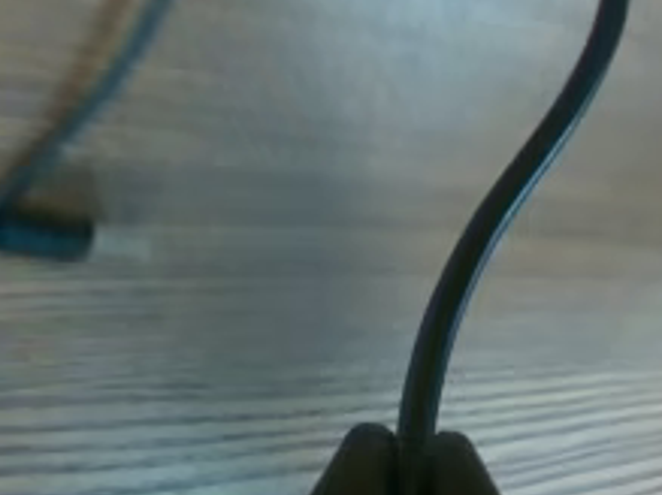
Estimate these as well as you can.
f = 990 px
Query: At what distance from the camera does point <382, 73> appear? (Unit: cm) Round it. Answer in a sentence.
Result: Its depth is about 24 cm.
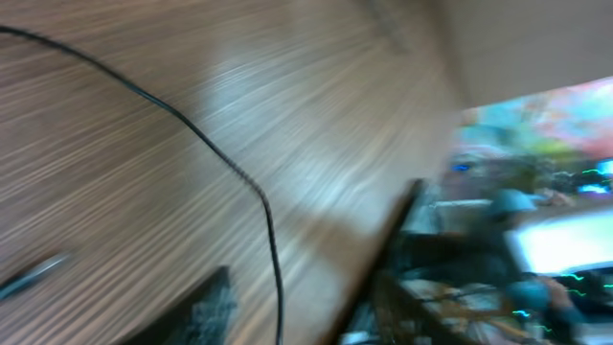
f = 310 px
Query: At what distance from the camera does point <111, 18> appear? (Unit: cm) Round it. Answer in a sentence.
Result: Its depth is about 20 cm.
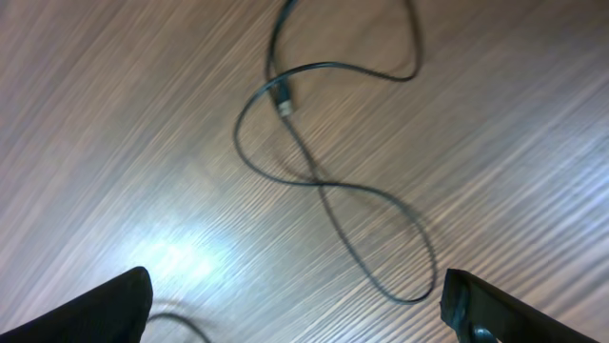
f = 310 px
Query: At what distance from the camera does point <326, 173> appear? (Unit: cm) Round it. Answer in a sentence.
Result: Its depth is about 31 cm.
